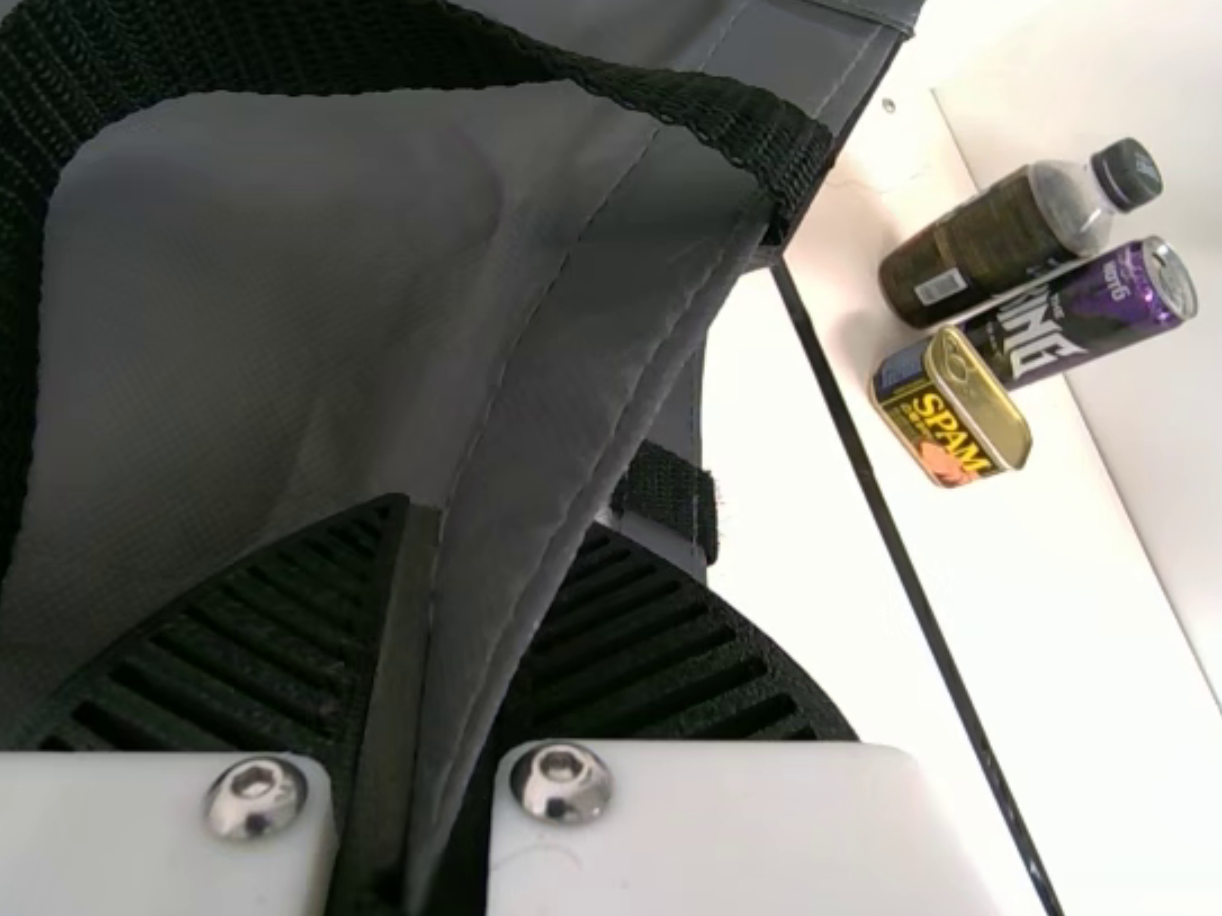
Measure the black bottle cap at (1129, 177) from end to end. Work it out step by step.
Physical size ≈ 3.9 cm
Edge pixels: (1112, 144), (1143, 204)
Apparent size = √((1143 − 1112)² + (204 − 144)²) = 68 px
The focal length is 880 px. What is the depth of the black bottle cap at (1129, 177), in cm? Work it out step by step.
Distance = focal length × physical size / apparent size = 880 × 3.9 / 68 = 50.5 cm
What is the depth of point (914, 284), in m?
0.580
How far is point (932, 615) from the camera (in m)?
0.520
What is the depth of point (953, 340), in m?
0.539
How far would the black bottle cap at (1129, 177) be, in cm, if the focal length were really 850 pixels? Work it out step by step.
Distance = focal length × physical size / apparent size = 850 × 3.9 / 68 = 48.8 cm
